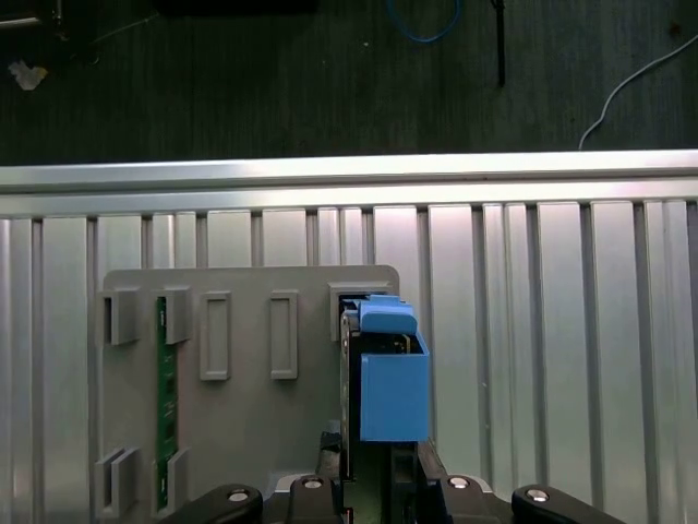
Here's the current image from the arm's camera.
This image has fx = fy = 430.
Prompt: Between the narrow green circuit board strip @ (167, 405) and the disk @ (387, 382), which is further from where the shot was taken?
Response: the narrow green circuit board strip

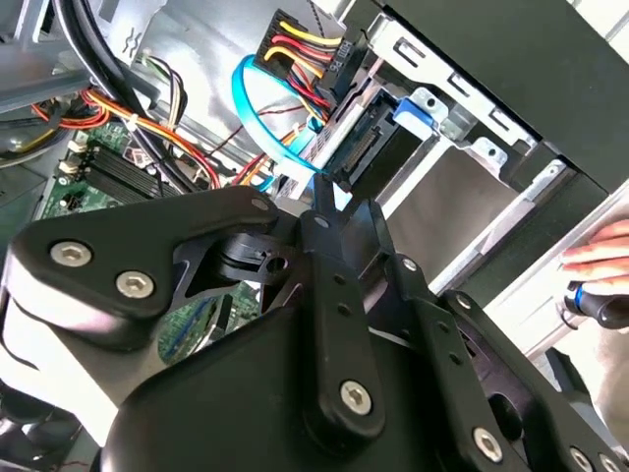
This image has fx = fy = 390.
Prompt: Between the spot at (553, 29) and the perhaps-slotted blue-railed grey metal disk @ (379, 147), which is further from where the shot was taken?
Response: the perhaps-slotted blue-railed grey metal disk @ (379, 147)

